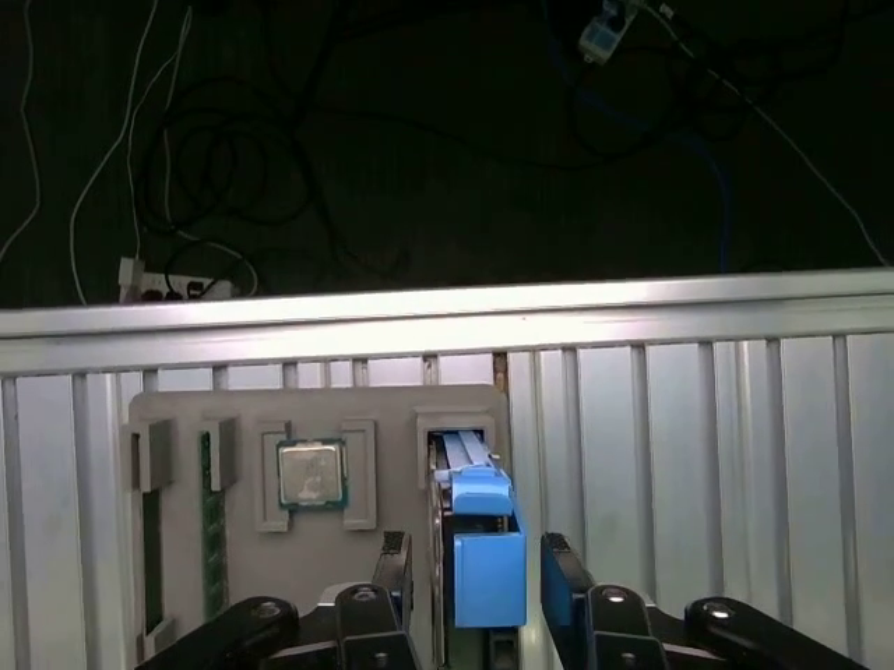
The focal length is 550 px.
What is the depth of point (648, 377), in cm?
31.8
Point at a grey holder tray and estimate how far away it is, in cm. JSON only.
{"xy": [384, 420], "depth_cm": 30.6}
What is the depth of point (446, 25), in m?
1.146
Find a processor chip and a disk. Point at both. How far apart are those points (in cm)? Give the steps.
Processor chip: pixel (310, 473), depth ≈ 29.3 cm
Disk: pixel (475, 536), depth ≈ 15.8 cm
Difference across the image ≈ 8.2 cm
Depth difference = 29.3 - 15.8 = 13.5 cm
Straight-line distance = √(difference across the image² + depth difference²) = √(8.2² + 13.5²) = 15.8 cm
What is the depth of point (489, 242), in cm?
115.6
